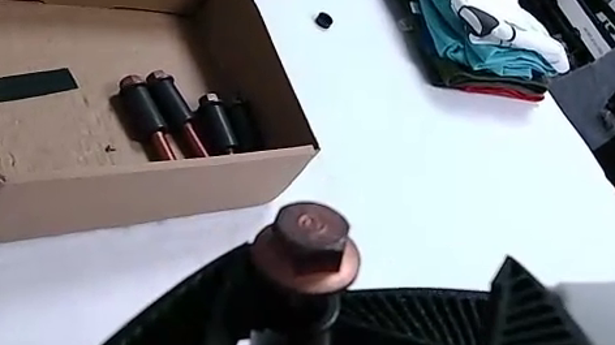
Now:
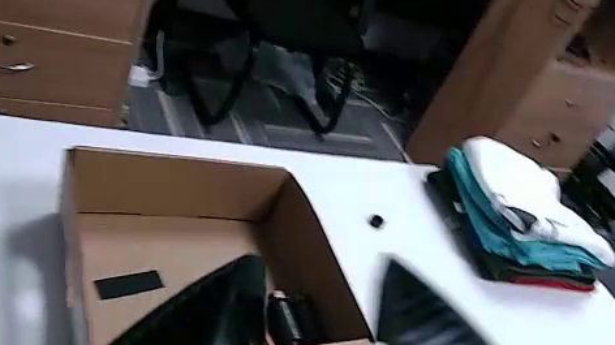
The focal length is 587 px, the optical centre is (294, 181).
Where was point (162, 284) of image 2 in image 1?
[76, 84]
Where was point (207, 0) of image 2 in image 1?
out of view
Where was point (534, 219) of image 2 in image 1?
[494, 20]
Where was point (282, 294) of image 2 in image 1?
[215, 97]
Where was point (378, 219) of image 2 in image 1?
[326, 18]
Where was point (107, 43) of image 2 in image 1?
out of view
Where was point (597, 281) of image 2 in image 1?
[546, 90]
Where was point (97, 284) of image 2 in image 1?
out of view
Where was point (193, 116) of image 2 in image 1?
out of view
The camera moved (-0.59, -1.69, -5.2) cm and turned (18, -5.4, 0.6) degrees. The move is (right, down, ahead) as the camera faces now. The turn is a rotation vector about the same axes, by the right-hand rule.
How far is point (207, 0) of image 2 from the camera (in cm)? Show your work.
Match in image 1: out of view, so can't triangulate
Depth ≈ 244.7 cm
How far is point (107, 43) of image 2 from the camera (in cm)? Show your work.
Match in image 1: out of view, so can't triangulate
Depth ≈ 137.5 cm
